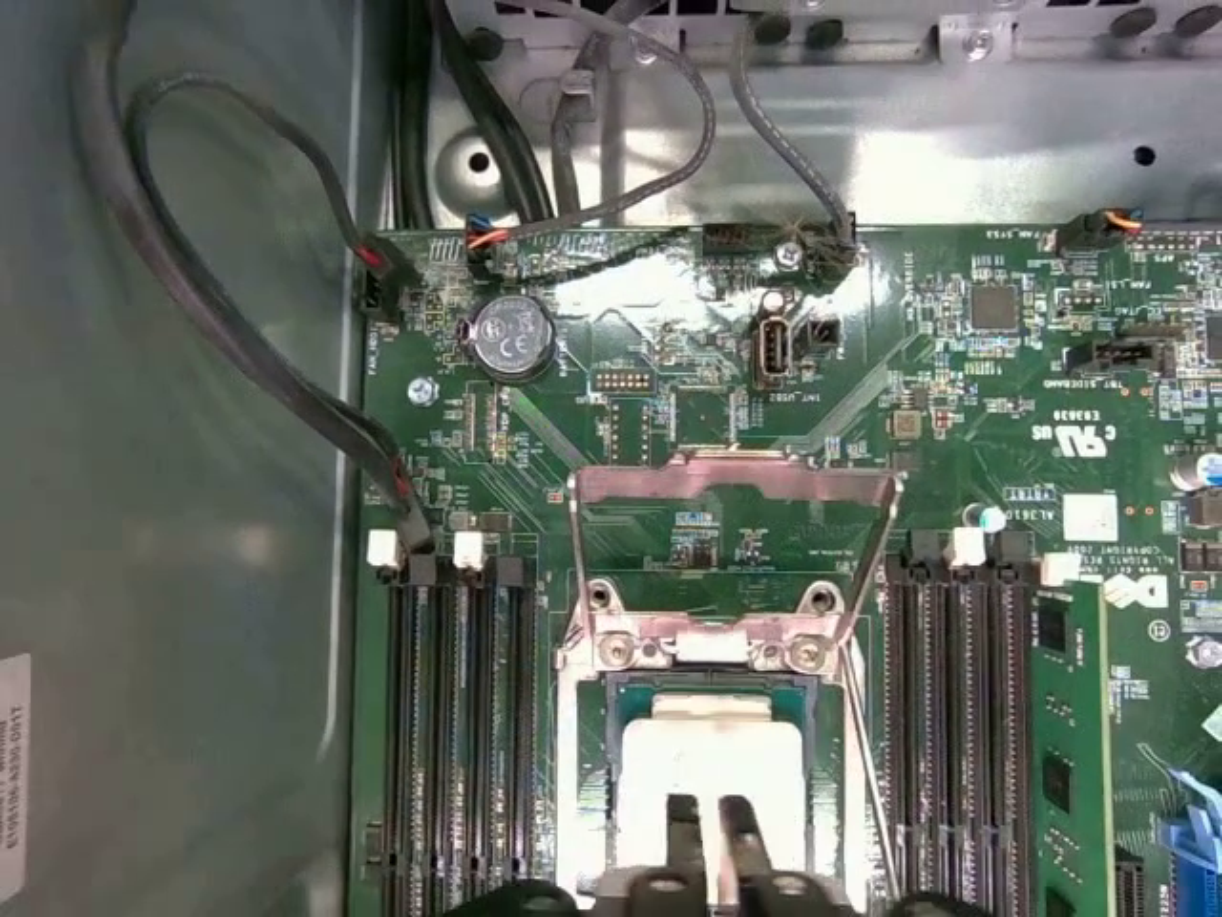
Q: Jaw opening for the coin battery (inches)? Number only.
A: 0.9
